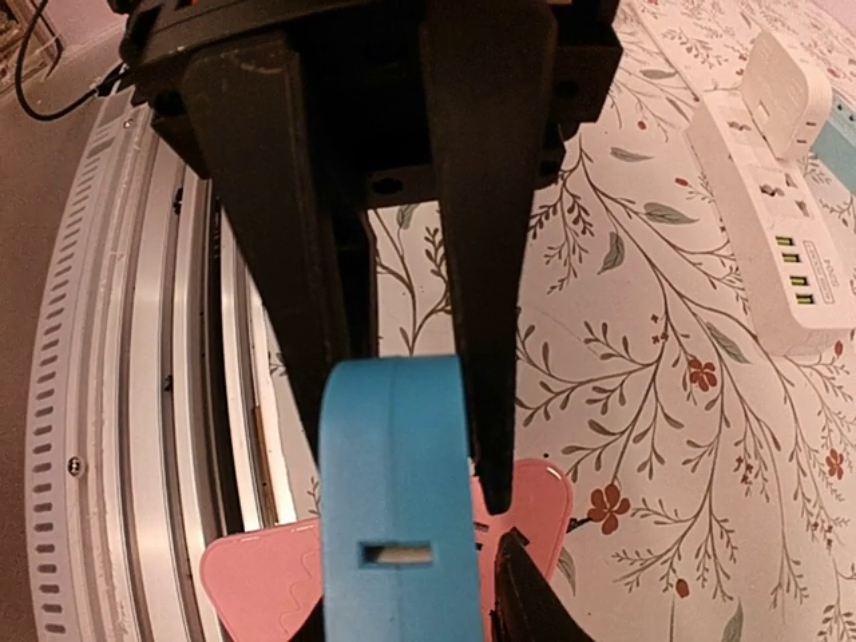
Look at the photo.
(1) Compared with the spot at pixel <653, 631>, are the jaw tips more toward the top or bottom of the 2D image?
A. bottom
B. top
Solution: B
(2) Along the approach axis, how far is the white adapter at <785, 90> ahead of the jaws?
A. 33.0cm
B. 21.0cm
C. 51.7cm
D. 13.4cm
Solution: D
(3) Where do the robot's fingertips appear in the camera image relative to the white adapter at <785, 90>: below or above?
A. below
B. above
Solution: A
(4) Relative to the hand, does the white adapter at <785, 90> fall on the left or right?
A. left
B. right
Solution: B
